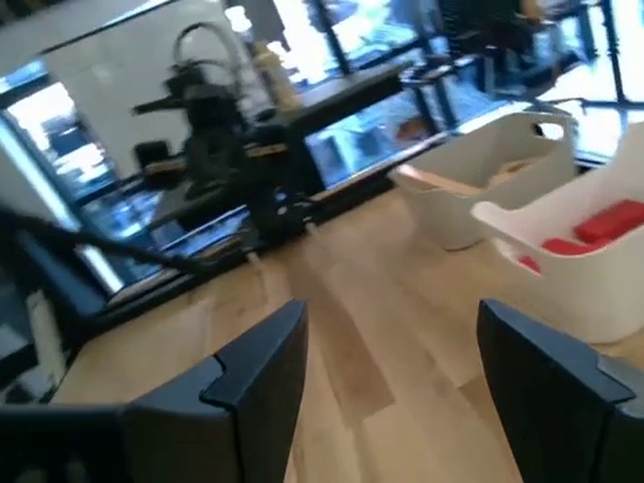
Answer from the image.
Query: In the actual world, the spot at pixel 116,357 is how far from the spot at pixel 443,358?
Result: 49.0 centimetres
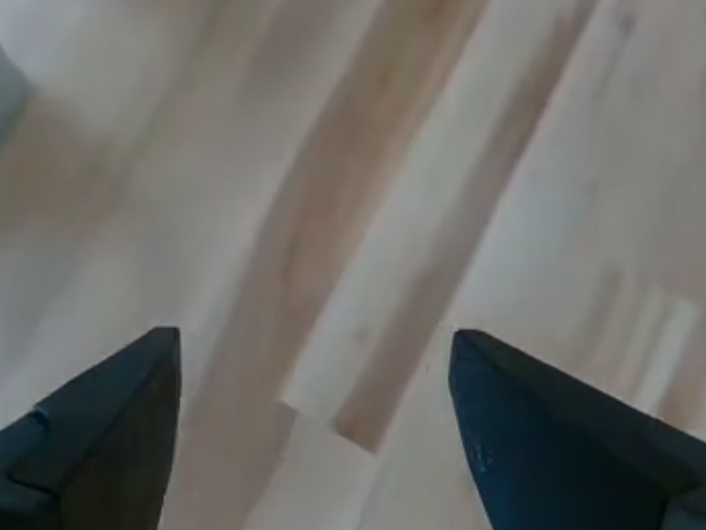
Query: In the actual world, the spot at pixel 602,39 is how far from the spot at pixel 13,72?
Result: 27.1 centimetres
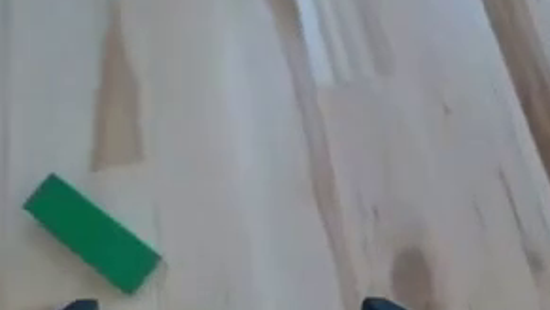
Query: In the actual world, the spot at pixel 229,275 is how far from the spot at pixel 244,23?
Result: 14.5 centimetres
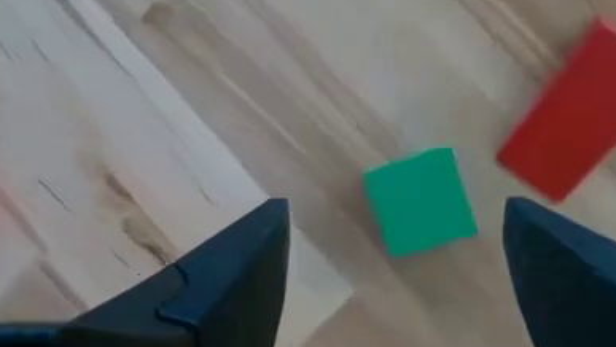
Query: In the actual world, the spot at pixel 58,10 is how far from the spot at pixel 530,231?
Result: 22.3 centimetres
